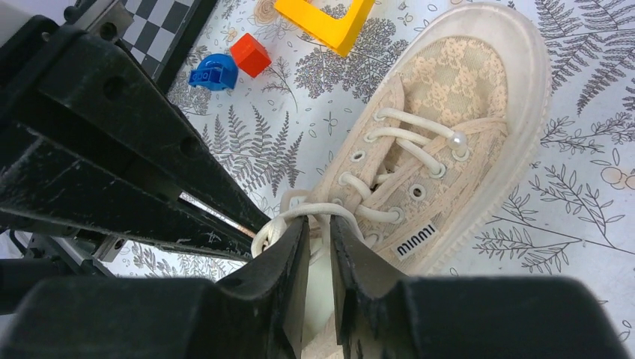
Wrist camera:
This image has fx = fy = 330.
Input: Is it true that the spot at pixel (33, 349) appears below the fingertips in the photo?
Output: Yep.
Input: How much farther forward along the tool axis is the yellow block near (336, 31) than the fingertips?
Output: The approach depth from the fingertips to the yellow block near (336, 31) is about 18.5 cm.
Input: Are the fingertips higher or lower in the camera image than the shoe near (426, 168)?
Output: The fingertips are lower in the camera image.
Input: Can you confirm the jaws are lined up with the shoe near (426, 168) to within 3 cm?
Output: Nope.
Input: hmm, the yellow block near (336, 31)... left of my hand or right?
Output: In this image, the yellow block near (336, 31) sits on the gripper's right.
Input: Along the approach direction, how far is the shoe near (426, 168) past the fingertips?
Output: Along the tool axis, the shoe near (426, 168) sits beyond the tool tip by 3.2 cm.
